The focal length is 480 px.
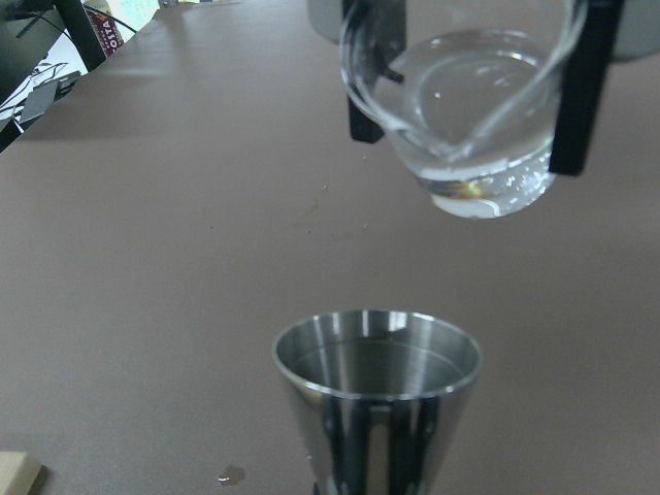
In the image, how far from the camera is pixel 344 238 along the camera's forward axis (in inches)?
16.24

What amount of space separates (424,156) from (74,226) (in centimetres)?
47.3

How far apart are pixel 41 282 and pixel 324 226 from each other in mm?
255

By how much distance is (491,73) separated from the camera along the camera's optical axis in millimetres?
90

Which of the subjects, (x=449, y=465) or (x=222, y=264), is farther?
(x=222, y=264)

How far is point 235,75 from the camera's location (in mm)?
716

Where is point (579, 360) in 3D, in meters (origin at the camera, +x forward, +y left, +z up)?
(0.299, -0.155, -0.069)

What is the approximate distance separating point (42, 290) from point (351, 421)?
40.8cm

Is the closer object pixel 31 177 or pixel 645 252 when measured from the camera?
pixel 645 252

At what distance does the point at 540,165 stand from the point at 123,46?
971 mm

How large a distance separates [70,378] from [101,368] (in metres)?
0.022

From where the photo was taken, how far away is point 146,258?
1.406ft

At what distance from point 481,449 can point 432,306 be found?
0.106m

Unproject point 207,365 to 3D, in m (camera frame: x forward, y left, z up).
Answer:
(0.333, 0.085, -0.080)

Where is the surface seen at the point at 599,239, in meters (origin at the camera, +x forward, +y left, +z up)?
(0.372, -0.209, 0.008)

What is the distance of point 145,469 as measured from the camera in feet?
0.928

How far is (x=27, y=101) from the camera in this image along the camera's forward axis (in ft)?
2.977

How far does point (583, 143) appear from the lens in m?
0.094

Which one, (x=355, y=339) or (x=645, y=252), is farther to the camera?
(x=645, y=252)

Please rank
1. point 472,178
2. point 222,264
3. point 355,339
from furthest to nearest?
point 222,264 > point 355,339 > point 472,178

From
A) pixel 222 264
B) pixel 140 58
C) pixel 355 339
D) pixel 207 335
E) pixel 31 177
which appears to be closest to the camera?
pixel 355 339

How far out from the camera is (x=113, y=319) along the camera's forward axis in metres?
0.378

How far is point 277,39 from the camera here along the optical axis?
812 mm
